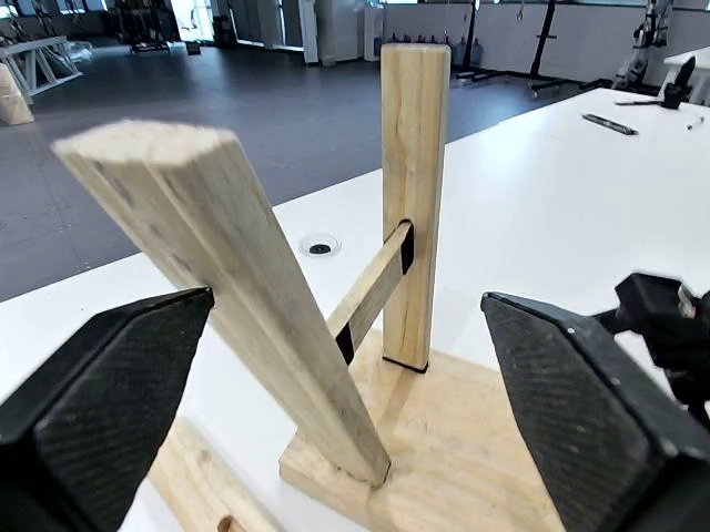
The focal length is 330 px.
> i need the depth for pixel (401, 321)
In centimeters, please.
I'd estimate 25 centimeters.
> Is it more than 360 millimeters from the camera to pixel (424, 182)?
No.
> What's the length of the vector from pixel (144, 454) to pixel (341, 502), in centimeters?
Close to 18 centimeters.
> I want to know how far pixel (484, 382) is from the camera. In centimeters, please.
About 26 centimeters.
